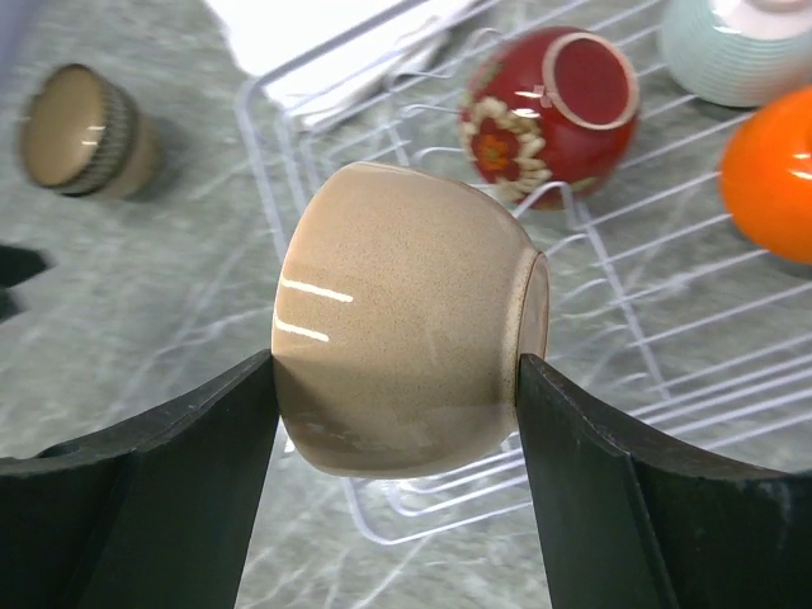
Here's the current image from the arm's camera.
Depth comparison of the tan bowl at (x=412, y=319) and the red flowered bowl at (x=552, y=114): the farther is the red flowered bowl.
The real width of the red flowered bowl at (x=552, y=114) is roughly 10.5 cm.
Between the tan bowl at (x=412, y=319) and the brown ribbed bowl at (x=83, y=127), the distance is 42.6 cm.
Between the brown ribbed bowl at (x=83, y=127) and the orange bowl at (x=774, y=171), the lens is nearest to the orange bowl.
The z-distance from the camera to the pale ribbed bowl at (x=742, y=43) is 30.6 cm.
